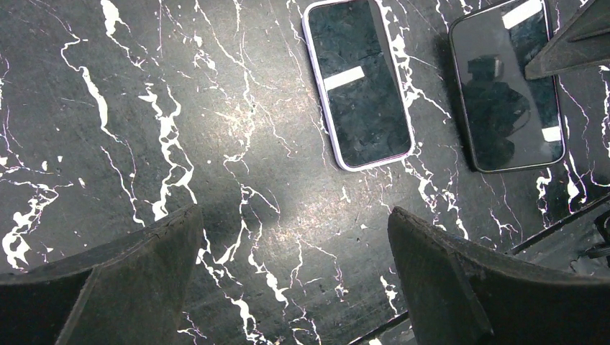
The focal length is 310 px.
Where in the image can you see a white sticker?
(346, 77)

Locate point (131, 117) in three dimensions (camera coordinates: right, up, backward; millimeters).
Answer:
(-134, 47, -248)

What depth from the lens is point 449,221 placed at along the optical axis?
1.021 ft

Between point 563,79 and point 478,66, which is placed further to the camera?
point 563,79

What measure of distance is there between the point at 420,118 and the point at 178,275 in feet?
0.86

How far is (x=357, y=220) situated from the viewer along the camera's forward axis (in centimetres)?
29.0

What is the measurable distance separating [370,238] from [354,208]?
0.109 feet

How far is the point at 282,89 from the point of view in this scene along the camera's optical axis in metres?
0.27

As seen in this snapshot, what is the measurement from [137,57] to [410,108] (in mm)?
245

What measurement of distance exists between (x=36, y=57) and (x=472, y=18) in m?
0.36

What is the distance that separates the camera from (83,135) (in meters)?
0.24

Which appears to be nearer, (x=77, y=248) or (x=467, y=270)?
(x=467, y=270)

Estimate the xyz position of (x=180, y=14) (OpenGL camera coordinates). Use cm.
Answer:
(-9.8, 13.3, -25.4)

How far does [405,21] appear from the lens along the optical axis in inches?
11.69

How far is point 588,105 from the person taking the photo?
34.6 cm

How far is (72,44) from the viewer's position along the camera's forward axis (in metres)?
0.24

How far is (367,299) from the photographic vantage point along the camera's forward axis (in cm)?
29.5

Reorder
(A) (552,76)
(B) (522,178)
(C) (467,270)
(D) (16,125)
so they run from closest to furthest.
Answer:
(C) (467,270), (D) (16,125), (A) (552,76), (B) (522,178)
